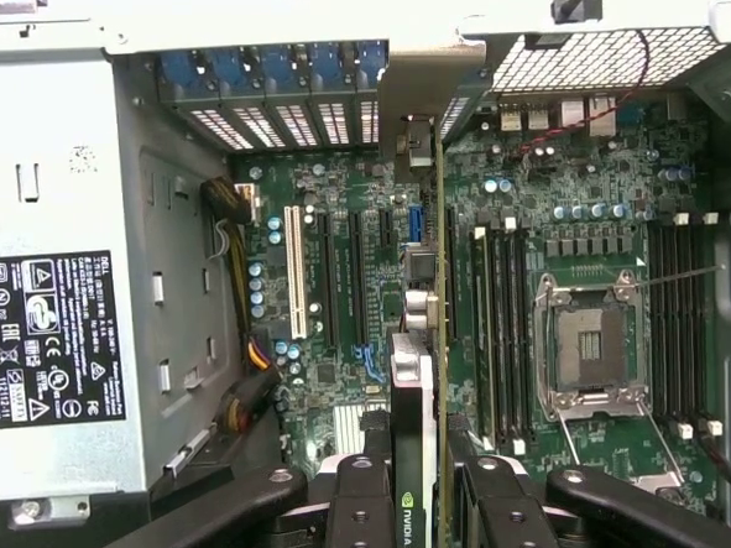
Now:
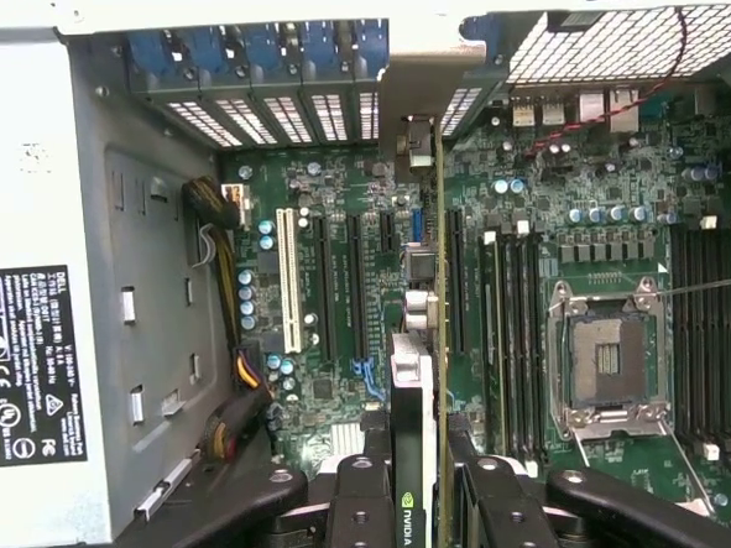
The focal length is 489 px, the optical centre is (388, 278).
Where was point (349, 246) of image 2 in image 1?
[351, 241]
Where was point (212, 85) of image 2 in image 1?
[231, 96]
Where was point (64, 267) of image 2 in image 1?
[108, 252]
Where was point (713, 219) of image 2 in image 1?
[685, 216]
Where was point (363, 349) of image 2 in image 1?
[363, 336]
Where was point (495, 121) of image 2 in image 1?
[485, 126]
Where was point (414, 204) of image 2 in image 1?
[411, 203]
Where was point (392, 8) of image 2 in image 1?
[391, 28]
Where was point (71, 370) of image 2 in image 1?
[112, 341]
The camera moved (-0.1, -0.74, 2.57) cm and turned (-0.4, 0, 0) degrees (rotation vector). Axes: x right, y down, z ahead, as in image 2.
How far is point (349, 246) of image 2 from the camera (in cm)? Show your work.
Same point in image 1: (351, 241)
Lens distortion: small
With the camera's turn undone = (351, 241) rotated by (0.4, 0, 0) degrees = (351, 238)
Shift in y = 238 − 246 = -8 px, too small to triangulate
Depth ≈ 30.2 cm
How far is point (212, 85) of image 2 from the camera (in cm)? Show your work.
Same point in image 1: (231, 96)
Lens distortion: small
With the camera's turn undone = (231, 96) rotated by (0.4, 0, 0) degrees = (231, 92)
Shift in x = 231 − 212 = 19 px
Pixels from centre = 231 − 388 = -157 px
Depth = (focal length × move right − pixels from centre × move ahead) / shift = (489 × (-0.1) − (-157) × 2.57) / 19 = (-48.9 − (-403.49)) / 19 = 354.59 / 19 = 18.7 cm
